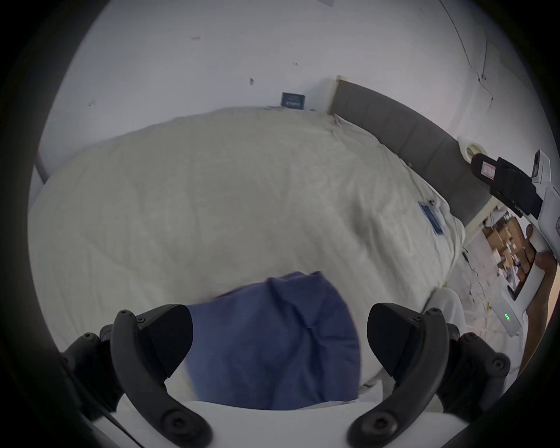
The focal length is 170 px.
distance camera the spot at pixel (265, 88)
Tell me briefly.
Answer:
Roughly 0.803 m from the viewpoint.
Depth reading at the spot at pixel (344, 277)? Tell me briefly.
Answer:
0.280 m or so.
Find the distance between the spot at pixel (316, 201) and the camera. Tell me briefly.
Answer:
About 0.383 m from the camera.
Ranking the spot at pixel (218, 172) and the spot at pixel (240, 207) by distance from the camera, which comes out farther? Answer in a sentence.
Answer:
The spot at pixel (218, 172) is further.
